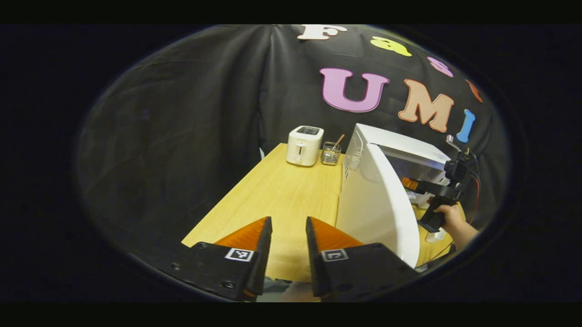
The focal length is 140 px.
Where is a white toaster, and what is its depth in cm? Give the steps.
Location: (303, 143)
Opposite edges: (287, 142), (319, 148)
Apparent size = √((319 - 287)² + (148 - 142)²) = 33 px
True size ≈ 12.9 cm
Depth = focal length × true size / apparent size = 140 × 12.9 / 33 = 54.7 cm
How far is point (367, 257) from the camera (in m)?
0.060
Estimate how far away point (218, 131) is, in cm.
53.8
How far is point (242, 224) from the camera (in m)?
0.324
